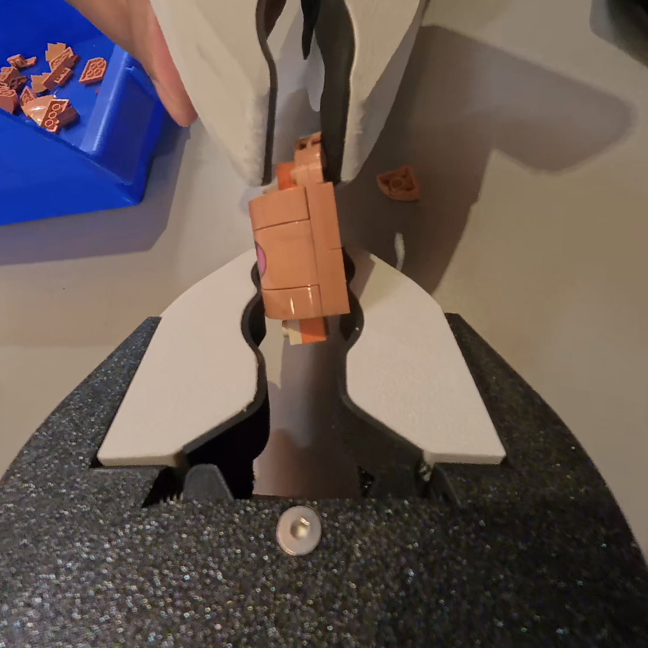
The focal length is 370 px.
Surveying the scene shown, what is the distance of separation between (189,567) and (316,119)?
0.209m

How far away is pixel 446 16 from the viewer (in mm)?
192

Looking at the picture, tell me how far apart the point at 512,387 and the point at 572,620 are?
3.9 centimetres

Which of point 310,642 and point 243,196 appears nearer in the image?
point 310,642

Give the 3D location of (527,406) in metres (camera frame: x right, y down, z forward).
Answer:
(0.038, 0.015, 0.076)

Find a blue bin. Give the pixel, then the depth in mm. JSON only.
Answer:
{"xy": [4, 161], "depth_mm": 167}

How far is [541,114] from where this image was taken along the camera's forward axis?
16.3 cm

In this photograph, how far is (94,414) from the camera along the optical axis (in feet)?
0.229

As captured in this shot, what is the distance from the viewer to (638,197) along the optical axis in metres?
0.144

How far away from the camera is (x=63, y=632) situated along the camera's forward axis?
45 mm

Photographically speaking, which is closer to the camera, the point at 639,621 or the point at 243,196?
the point at 639,621

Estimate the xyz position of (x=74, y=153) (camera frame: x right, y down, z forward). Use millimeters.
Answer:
(-117, -81, 157)

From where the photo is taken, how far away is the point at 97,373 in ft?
0.253

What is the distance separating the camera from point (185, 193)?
21.1 centimetres

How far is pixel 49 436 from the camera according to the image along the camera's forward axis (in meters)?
0.066

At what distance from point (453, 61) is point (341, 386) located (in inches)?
7.67

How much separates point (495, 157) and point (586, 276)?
0.064 metres

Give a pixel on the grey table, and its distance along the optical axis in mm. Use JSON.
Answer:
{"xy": [555, 266], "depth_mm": 147}
